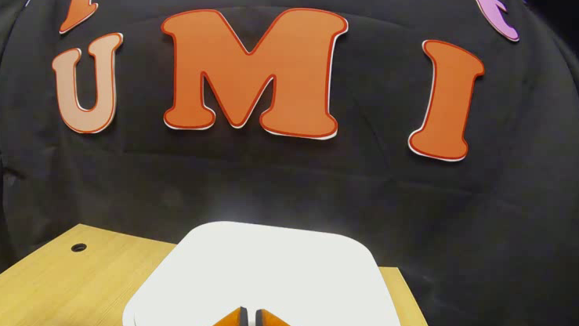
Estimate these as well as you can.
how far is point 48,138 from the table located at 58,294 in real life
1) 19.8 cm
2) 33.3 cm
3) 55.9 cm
3
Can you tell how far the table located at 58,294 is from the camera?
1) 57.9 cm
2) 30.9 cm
2
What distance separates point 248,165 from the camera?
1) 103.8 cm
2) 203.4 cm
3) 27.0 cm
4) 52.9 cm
4
